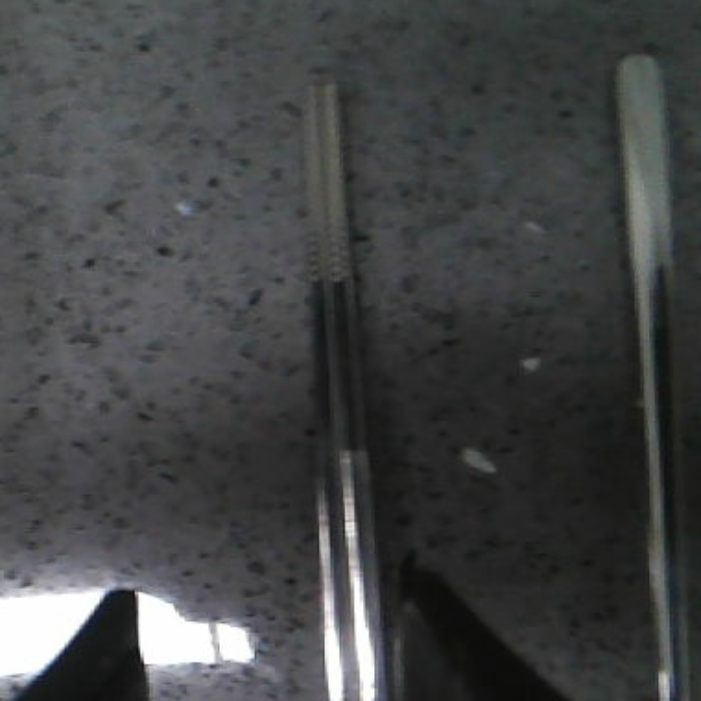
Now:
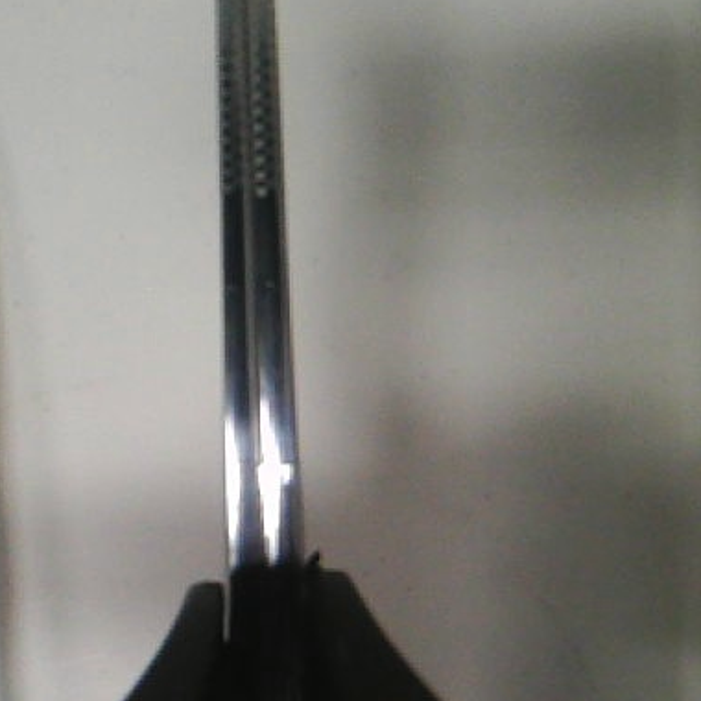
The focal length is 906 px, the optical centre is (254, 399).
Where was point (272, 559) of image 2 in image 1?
moved
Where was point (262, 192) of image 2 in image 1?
moved
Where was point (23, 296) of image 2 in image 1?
out of view
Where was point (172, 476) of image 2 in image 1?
out of view
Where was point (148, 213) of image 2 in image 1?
out of view
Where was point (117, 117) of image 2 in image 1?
out of view
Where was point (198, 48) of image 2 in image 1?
out of view
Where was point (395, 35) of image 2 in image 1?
out of view
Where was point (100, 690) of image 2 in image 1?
out of view
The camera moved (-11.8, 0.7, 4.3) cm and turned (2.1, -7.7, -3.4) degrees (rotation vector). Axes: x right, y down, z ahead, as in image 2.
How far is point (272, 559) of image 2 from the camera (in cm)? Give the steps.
In image 1: it moved, so can't triangulate
Depth by eye ≈ 11.4 cm
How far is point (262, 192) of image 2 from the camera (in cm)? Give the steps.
In image 1: it moved, so can't triangulate
Depth by eye ≈ 11.6 cm
